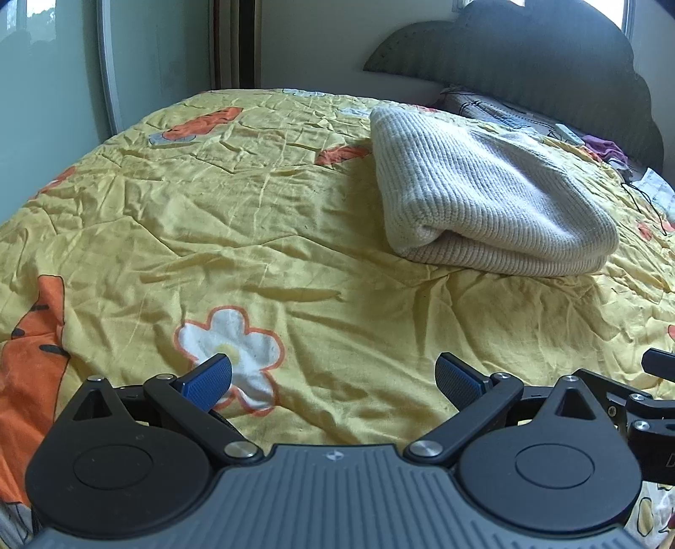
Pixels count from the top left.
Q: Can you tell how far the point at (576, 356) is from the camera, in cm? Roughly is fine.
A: 18 cm
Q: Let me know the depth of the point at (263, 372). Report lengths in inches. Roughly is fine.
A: 6 in
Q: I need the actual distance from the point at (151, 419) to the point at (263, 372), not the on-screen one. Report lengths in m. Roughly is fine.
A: 0.08 m
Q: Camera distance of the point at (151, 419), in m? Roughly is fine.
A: 0.08 m
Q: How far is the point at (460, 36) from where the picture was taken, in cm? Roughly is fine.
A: 105 cm
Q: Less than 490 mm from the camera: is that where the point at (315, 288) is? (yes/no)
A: yes
